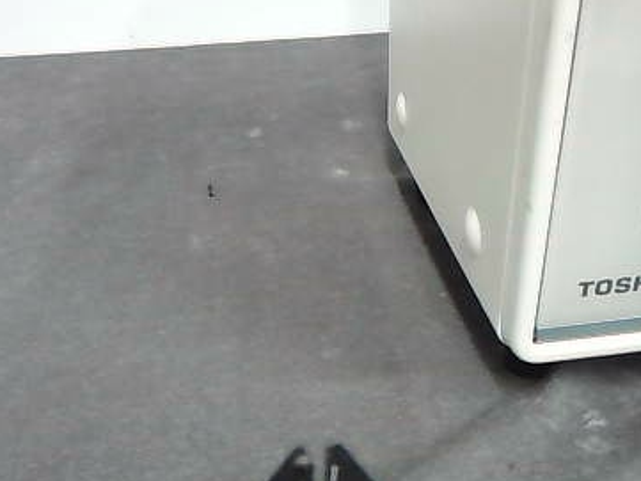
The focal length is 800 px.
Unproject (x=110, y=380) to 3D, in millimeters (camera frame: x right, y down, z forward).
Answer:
(-84, 56, 320)

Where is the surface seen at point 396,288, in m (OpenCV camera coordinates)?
(0.035, 0.022, 0.370)

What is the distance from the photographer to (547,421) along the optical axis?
0.291 metres

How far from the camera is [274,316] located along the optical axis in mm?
355

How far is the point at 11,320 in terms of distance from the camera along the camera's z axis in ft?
1.177

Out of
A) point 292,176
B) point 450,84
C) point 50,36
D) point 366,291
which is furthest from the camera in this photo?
point 50,36

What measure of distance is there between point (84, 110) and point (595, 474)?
435 mm

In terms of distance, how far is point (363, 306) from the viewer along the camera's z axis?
35.9 centimetres

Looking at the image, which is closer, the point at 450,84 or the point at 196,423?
the point at 196,423

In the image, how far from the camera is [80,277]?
1.272ft

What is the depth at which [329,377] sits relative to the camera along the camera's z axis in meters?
0.317

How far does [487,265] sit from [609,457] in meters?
0.078

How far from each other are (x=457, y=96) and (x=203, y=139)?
250 mm

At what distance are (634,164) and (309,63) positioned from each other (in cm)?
43.3

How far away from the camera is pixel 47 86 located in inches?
24.42

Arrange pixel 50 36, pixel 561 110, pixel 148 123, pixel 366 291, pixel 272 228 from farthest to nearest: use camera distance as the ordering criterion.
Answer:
pixel 50 36 → pixel 148 123 → pixel 272 228 → pixel 366 291 → pixel 561 110

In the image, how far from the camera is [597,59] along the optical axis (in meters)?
0.226

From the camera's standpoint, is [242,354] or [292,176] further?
[292,176]

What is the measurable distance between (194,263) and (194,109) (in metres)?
0.206

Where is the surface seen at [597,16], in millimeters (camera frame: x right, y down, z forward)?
(74, -60, 220)

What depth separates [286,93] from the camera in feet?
1.944

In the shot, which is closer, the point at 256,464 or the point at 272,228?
the point at 256,464

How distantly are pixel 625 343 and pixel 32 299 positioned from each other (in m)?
0.256
